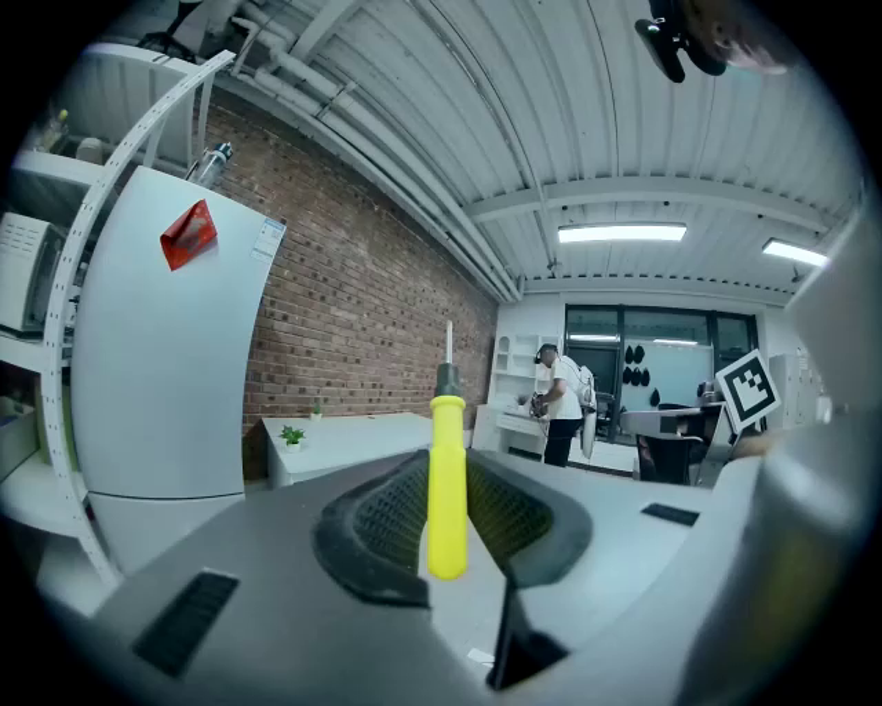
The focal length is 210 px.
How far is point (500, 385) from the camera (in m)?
3.092
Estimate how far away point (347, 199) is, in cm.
118.8
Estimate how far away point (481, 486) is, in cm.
8.7
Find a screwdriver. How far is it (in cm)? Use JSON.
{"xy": [445, 481], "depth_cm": 9.3}
